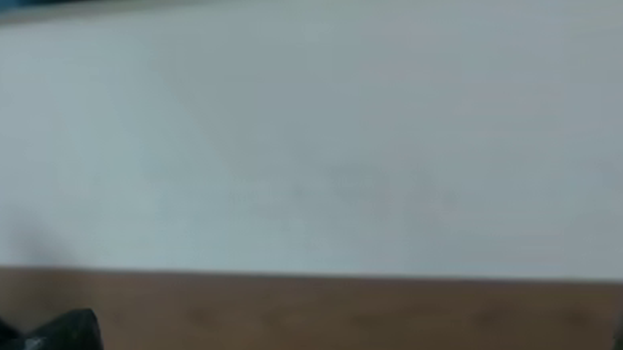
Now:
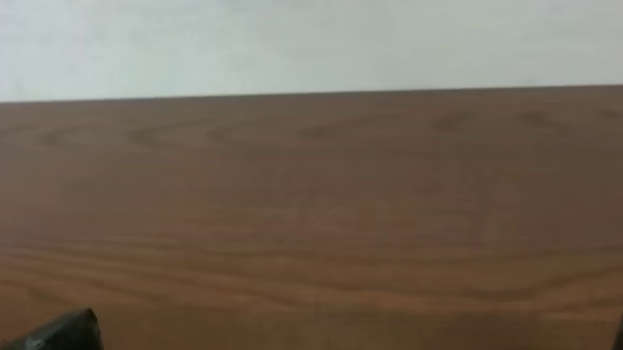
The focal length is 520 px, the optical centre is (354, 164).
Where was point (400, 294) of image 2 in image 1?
out of view
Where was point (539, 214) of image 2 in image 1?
out of view
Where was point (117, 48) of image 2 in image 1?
[186, 228]
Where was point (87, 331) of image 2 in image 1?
on the gripper
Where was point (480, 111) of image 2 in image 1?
[519, 305]
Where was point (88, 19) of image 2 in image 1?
[165, 202]
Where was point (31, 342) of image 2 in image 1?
on the gripper
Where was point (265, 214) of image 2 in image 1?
out of view
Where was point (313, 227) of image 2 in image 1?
out of view
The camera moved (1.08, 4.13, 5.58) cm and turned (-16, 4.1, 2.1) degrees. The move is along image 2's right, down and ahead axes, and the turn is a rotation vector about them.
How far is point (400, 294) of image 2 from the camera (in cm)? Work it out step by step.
In image 1: out of view, so can't triangulate
Depth by eye: about 33.3 cm
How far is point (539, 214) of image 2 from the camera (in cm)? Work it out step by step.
In image 1: out of view, so can't triangulate
Depth by eye: about 39.0 cm
